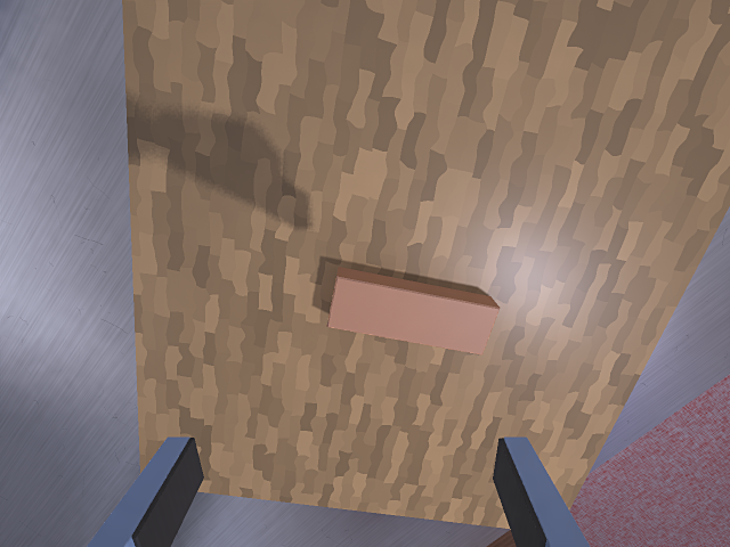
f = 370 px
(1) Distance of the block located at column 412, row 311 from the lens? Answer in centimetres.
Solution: 23.7 centimetres.
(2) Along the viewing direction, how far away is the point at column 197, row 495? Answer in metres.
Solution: 0.320 metres.
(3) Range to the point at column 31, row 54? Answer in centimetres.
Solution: 20.3 centimetres.
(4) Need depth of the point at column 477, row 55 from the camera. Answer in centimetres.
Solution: 20.4 centimetres.
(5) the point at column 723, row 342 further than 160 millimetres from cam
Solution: Yes.
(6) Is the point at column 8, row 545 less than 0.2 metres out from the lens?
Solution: No.
